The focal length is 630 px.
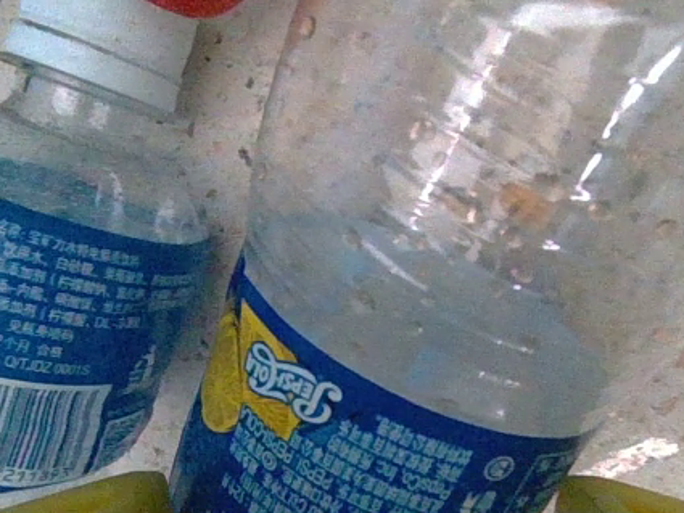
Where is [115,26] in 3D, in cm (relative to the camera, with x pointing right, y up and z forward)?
(-3.8, 3.8, 10.6)

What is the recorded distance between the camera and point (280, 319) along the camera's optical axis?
7.9 centimetres

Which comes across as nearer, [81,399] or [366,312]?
[366,312]

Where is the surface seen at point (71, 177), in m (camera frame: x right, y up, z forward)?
(-0.044, 0.013, 0.104)

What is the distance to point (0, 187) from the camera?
96 millimetres

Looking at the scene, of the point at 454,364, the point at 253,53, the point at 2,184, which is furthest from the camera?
the point at 253,53

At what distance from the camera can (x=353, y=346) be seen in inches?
2.96

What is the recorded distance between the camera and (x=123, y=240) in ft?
0.340

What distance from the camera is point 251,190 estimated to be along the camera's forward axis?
0.128m

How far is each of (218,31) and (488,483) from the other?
0.330ft

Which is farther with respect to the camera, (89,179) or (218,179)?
(218,179)

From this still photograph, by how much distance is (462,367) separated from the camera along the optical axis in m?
0.076

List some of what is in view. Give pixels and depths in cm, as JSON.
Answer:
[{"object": "white cap", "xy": [100, 32], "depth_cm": 10.6}, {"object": "blue label", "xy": [338, 494], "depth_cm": 7.6}]

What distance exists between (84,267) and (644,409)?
3.96 inches

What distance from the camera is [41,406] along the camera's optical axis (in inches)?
3.93

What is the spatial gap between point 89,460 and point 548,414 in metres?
0.078

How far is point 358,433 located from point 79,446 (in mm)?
57

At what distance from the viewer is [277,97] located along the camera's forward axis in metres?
0.124
